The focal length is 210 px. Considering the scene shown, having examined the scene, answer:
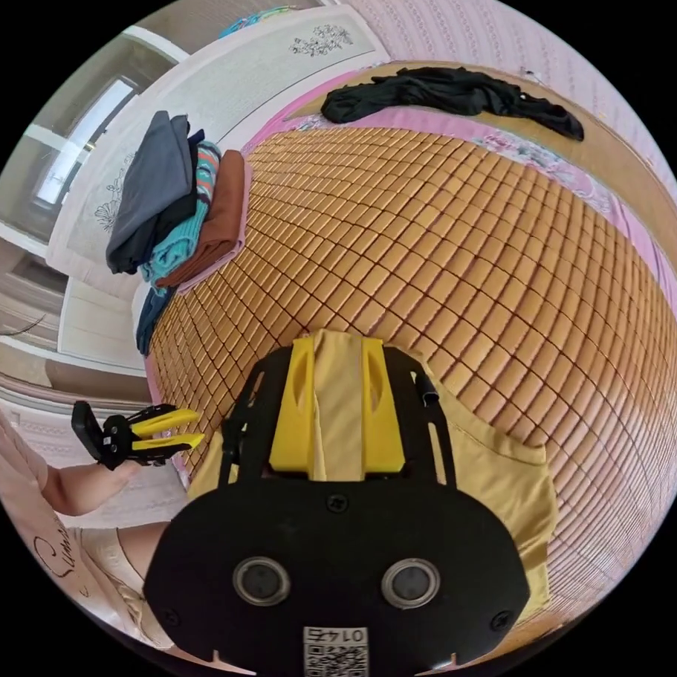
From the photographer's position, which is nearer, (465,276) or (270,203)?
(465,276)

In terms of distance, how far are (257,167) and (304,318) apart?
56.3cm

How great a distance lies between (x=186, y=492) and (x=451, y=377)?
0.567 meters

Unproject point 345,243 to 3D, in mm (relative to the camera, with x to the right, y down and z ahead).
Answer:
(9, -134, 277)

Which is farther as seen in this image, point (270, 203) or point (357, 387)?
point (270, 203)

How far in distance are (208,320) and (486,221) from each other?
19.61 inches

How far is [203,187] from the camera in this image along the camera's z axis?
0.290m

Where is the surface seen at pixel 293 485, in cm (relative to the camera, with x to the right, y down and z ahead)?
(-1.2, 4.0, 4.7)

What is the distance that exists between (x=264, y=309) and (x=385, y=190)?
267 mm

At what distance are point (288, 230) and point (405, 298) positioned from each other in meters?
0.238

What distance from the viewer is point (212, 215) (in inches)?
12.24

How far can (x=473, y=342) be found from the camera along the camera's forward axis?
19.3 cm

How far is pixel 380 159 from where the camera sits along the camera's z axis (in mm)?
295

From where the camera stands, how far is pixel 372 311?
24.2 centimetres

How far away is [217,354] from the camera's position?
1.109 feet

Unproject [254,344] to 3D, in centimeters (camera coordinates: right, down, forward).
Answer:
(-12.8, 0.9, 30.3)

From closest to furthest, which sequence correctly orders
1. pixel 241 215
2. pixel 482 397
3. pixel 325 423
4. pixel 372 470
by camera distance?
pixel 372 470, pixel 482 397, pixel 325 423, pixel 241 215

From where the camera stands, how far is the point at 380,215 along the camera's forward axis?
0.265 meters

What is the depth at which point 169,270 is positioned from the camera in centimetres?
32.3

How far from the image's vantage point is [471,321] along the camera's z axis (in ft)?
0.648

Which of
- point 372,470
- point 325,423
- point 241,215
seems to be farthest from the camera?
point 241,215

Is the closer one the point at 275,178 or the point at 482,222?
the point at 482,222

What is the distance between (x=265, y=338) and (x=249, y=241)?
0.735 feet
